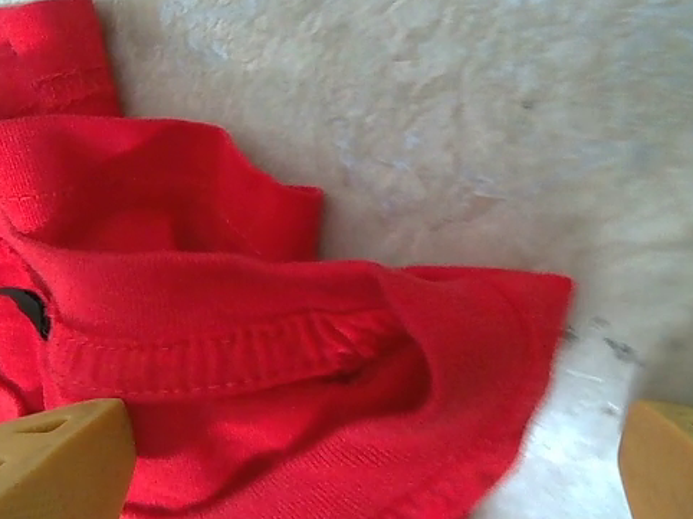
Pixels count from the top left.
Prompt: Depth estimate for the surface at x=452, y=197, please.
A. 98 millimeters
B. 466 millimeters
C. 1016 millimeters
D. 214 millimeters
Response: A. 98 millimeters

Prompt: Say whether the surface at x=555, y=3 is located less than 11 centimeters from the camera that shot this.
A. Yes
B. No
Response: A. Yes

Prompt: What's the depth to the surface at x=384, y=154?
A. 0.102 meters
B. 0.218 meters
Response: A. 0.102 meters

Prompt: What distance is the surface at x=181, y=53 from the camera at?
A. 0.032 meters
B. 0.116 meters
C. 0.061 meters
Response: B. 0.116 meters

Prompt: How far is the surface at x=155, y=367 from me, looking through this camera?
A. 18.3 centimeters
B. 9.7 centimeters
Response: B. 9.7 centimeters

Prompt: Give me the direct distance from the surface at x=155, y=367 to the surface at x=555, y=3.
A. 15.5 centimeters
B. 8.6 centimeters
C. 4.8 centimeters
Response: B. 8.6 centimeters

